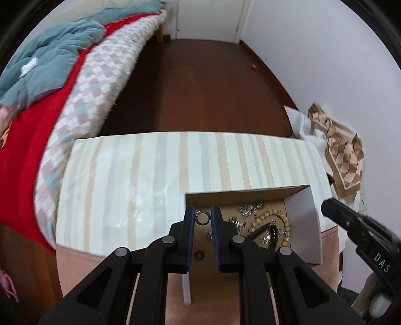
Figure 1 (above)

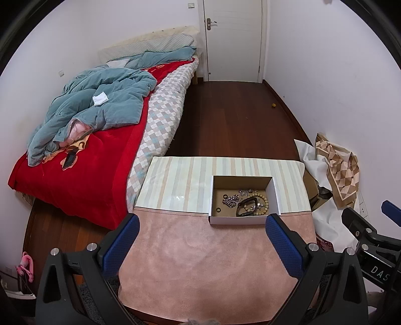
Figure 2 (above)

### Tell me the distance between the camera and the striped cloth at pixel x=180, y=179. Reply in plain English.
The distance between the lens and the striped cloth at pixel x=180, y=179 is 50.5 centimeters.

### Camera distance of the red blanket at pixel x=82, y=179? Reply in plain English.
Seen from the camera, the red blanket at pixel x=82, y=179 lies at a depth of 46.4 centimeters.

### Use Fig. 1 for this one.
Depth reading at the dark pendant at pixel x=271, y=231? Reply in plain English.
In camera coordinates, the dark pendant at pixel x=271, y=231 has a depth of 20.0 centimeters.

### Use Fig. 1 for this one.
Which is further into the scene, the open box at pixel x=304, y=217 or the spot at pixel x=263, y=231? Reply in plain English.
As for the open box at pixel x=304, y=217 and the spot at pixel x=263, y=231, the farther away is the spot at pixel x=263, y=231.

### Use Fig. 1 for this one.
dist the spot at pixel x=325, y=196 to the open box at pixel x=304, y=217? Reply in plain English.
The distance of the spot at pixel x=325, y=196 from the open box at pixel x=304, y=217 is about 14.0 centimeters.

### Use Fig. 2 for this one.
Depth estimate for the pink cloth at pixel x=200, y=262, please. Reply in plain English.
Seen from the camera, the pink cloth at pixel x=200, y=262 lies at a depth of 34.5 centimeters.

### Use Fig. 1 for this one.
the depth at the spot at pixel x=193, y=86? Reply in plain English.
The spot at pixel x=193, y=86 lies at roughly 100.0 centimeters from the camera.

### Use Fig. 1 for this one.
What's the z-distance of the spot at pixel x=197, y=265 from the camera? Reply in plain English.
In camera coordinates, the spot at pixel x=197, y=265 has a depth of 18.5 centimeters.

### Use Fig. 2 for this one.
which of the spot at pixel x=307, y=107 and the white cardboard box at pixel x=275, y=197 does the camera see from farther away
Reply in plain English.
Comparing the spot at pixel x=307, y=107 with the white cardboard box at pixel x=275, y=197, the object at greater depth is the spot at pixel x=307, y=107.

